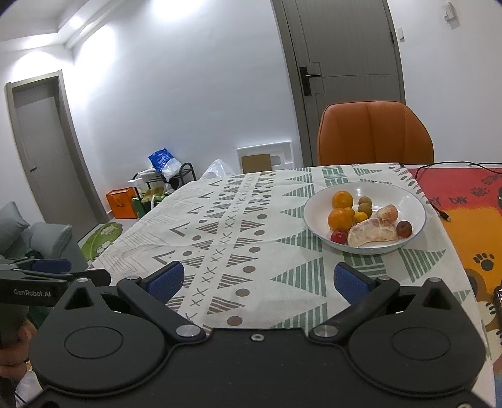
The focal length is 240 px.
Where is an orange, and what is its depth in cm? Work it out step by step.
Location: (339, 218)
Edges: (327, 220), (352, 220)
Apparent size = 352 - 327 = 25 px
Real size ≈ 3.9 cm
Depth = focal length · real size / apparent size = 240 · 3.9 / 25 = 37.4 cm
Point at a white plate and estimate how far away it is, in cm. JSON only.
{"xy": [382, 194], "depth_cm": 39.4}
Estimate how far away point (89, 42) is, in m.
1.609
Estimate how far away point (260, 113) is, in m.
1.751
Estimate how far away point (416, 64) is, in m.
1.043
